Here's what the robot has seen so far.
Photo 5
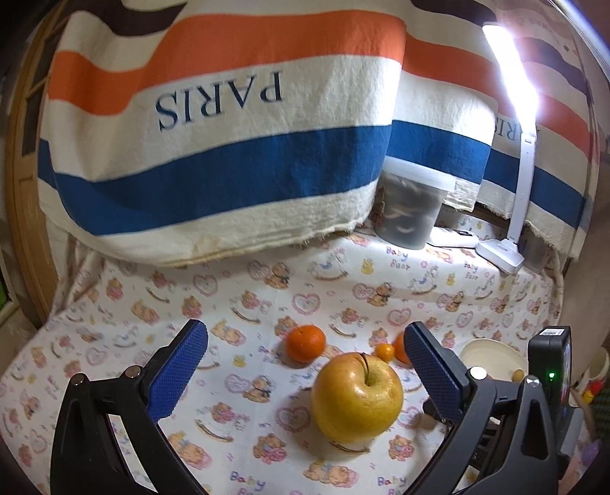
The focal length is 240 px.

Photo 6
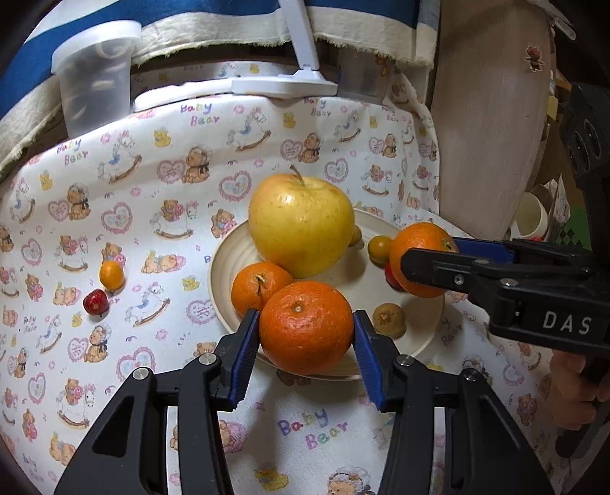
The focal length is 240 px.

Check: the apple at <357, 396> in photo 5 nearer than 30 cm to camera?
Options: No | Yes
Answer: Yes
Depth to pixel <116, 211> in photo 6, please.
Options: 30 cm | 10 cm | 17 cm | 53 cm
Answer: 17 cm
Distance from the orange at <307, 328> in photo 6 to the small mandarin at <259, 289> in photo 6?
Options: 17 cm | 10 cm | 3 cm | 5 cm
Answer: 5 cm
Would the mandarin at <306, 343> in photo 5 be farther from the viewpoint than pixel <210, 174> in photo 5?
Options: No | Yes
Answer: Yes
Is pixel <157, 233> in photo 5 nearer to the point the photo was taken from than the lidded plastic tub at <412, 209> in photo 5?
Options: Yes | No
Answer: Yes
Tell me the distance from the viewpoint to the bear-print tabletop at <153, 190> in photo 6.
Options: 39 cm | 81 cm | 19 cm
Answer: 19 cm
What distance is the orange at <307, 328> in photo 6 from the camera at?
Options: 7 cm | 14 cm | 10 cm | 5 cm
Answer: 10 cm
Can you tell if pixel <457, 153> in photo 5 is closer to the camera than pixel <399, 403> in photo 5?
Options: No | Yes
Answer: No
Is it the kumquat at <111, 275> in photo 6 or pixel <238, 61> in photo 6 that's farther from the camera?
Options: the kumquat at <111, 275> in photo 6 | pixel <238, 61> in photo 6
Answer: pixel <238, 61> in photo 6
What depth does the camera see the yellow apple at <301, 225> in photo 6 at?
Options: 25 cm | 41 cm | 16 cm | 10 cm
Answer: 16 cm
